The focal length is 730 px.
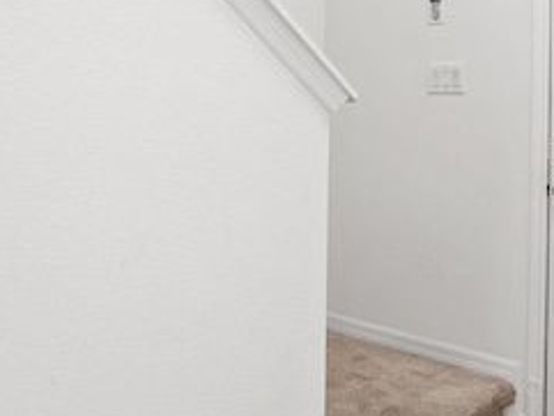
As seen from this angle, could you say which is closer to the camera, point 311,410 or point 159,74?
point 159,74

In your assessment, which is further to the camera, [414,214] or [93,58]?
[414,214]

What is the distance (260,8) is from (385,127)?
5.34 feet

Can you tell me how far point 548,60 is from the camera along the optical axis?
2.38 meters

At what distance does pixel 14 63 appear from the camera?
113 cm

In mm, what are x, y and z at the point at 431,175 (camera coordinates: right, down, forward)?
(604, -125, 2809)

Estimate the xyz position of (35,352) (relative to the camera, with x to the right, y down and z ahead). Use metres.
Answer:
(-0.35, 0.21, 1.23)

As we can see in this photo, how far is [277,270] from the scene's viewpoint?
156cm

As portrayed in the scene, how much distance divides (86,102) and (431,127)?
1.81m

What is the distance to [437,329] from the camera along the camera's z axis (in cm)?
285

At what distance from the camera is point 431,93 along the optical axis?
9.07 feet

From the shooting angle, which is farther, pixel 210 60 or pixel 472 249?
pixel 472 249

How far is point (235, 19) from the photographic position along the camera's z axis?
4.56 feet

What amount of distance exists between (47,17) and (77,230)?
33 centimetres

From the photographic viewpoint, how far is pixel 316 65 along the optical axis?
153cm

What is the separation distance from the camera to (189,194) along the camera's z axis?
1.38 meters

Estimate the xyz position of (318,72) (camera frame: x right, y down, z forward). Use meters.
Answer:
(0.09, -0.29, 1.55)

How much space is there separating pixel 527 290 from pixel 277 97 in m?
1.47

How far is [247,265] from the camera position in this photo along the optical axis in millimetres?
1506

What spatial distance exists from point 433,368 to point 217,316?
59.3 inches

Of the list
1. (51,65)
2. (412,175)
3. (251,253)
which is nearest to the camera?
(51,65)

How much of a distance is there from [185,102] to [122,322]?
385mm

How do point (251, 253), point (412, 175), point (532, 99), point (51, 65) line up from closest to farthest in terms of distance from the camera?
point (51, 65)
point (251, 253)
point (532, 99)
point (412, 175)
